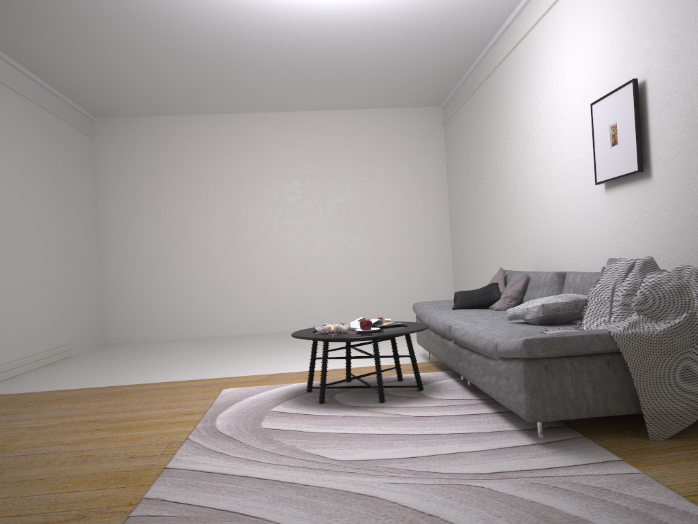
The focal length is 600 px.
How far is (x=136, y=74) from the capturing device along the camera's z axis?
688 cm

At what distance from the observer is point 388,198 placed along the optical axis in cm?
900

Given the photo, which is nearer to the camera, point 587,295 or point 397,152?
point 587,295

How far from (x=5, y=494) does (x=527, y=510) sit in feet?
7.02

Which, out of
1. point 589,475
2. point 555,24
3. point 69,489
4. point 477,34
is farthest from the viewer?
point 477,34

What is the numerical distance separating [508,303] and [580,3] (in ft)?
7.61

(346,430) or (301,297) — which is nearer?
(346,430)

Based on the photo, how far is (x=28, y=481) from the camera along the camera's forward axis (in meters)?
2.70

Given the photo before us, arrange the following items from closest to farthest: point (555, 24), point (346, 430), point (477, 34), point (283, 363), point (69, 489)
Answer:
1. point (69, 489)
2. point (346, 430)
3. point (555, 24)
4. point (283, 363)
5. point (477, 34)

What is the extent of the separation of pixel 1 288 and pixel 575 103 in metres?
5.46

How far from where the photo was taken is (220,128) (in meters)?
8.77

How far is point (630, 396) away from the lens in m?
2.82

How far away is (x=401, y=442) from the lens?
291 cm

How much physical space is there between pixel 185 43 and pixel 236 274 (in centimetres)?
361

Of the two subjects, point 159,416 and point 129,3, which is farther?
point 129,3

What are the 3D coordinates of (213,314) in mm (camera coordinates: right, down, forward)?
(-2314, 754, 8729)

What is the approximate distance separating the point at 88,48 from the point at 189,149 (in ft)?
9.04

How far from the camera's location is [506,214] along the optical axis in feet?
21.2

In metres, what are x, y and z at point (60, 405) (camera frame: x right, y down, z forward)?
(-2.25, 1.03, 4.35)

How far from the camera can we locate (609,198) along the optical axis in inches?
166

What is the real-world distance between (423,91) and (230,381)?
5.03 metres

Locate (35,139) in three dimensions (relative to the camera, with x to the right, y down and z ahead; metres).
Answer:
(-3.76, -1.37, 6.71)

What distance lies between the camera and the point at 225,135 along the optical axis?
8.77 metres
